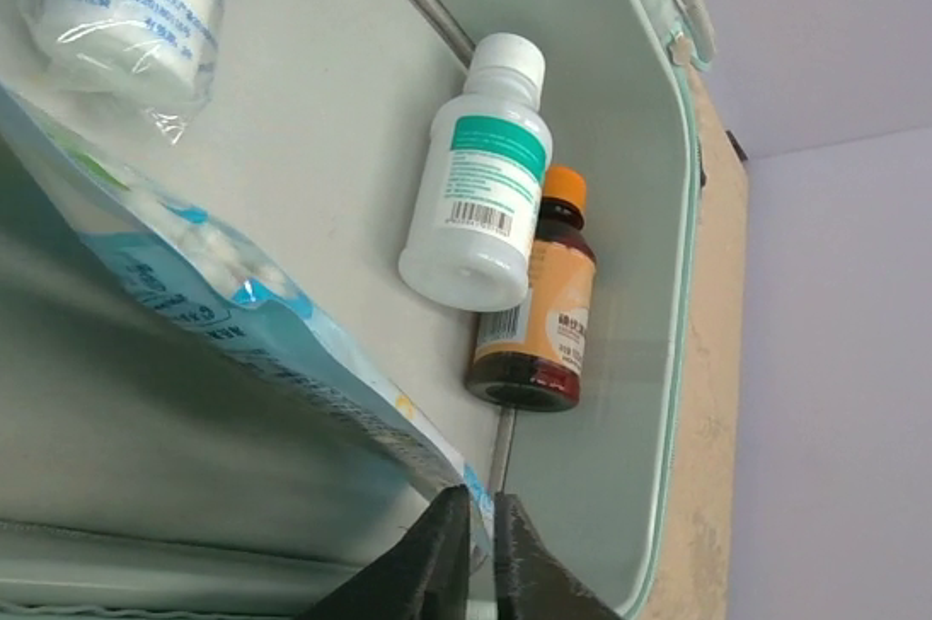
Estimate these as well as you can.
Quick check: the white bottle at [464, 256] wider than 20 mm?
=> yep
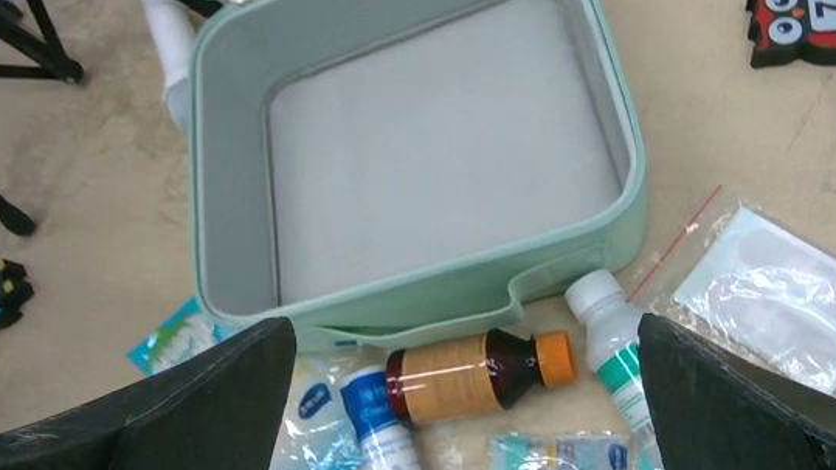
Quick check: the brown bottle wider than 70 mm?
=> nope
